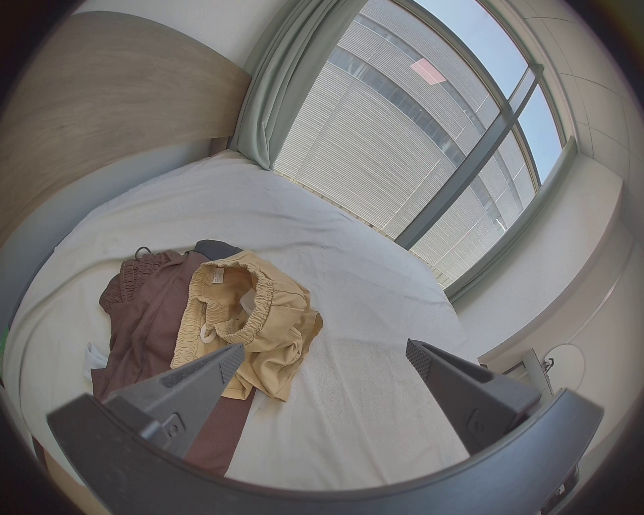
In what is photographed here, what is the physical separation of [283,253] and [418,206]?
1.37 m

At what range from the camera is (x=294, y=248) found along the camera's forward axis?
58.8cm

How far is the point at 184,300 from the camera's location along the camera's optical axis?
23.3 centimetres

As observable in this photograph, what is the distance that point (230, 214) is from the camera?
20.41 inches

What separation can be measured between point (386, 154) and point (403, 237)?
2.488ft

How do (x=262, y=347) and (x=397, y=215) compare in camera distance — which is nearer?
(x=262, y=347)

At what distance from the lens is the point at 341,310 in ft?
1.66

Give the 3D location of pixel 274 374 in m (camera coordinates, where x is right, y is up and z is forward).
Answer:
(-0.075, -0.185, 0.239)

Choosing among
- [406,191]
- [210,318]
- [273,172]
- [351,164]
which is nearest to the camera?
[210,318]

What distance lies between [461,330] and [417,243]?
0.84 m

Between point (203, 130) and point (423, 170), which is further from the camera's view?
point (423, 170)

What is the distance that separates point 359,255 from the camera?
2.735ft

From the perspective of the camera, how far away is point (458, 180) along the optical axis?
113.0 cm

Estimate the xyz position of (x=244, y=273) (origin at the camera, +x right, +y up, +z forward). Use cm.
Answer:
(-15.3, -3.0, 32.8)

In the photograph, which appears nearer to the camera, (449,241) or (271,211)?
(271,211)

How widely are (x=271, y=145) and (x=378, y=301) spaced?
3.445 feet

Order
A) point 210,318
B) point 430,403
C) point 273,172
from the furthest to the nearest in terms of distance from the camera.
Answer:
point 273,172 → point 430,403 → point 210,318

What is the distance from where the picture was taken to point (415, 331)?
24.98 inches

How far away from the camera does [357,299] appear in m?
0.58

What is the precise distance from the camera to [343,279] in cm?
62.1

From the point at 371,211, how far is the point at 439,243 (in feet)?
2.55

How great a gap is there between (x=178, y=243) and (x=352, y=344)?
0.51m

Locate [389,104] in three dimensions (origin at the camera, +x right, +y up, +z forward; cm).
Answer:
(45.5, 103.3, 88.5)
